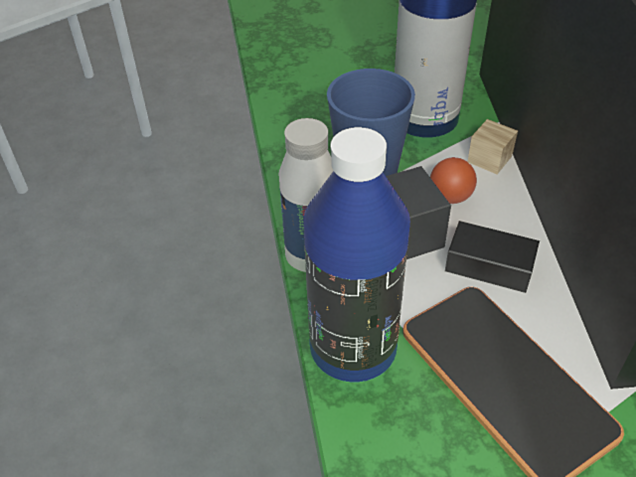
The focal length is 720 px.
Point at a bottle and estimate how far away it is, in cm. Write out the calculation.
Location: (356, 260)
Edge pixels: (305, 254), (406, 254)
Apparent size = 406 - 305 = 101 px
Actual size: about 6.1 cm
Distance = focal length * actual size / apparent size = 720 * 6.1 / 101 = 43.5 cm
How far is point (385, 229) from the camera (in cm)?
41.3
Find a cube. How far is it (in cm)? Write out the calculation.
Location: (492, 146)
Edge pixels: (483, 168), (500, 124)
Apparent size = sqrt((500 - 483)^2 + (168 - 124)^2) = 47 px
Actual size: about 4.1 cm
Distance = focal length * actual size / apparent size = 720 * 4.1 / 47 = 62.8 cm
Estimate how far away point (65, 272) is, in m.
1.759
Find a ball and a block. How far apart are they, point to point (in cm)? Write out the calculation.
Ball: pixel (454, 179), depth: about 60.0 cm
Block: pixel (492, 256), depth: about 55.3 cm
Gap in the image plane: about 6.6 cm
Depth gap = 60.0 - 55.3 = 4.7 cm
Total distance = sqrt(gap in the image plane^2 + depth gap^2) = sqrt(6.6^2 + 4.7^2) = 8.1 cm
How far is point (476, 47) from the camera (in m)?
0.796
